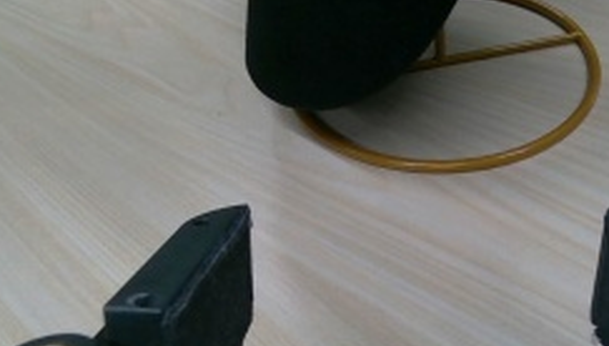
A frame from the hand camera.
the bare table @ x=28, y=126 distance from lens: 30.3 centimetres.
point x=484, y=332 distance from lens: 17.4 centimetres.
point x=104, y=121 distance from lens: 29.5 centimetres.
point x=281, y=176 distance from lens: 24.4 centimetres.
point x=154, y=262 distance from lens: 8.1 centimetres.
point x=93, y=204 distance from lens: 25.1 centimetres.
